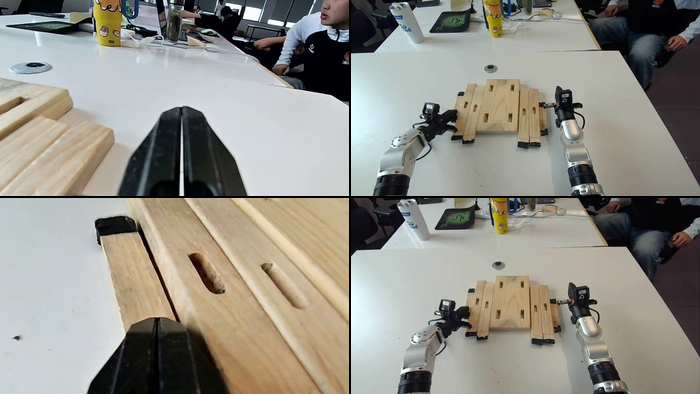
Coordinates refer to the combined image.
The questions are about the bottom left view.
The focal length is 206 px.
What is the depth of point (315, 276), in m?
0.109
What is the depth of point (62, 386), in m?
0.084
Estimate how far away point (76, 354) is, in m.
0.094
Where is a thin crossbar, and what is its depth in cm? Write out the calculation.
Pixel: (133, 279)
Edge pixels: (110, 276), (154, 264)
Size in the image = √((154 - 110)² + (276 - 264)²) = 46 px
Physical size ≈ 2.6 cm
Distance = focal length · physical size / size in the image = 206 · 2.6 / 46 = 11.6 cm
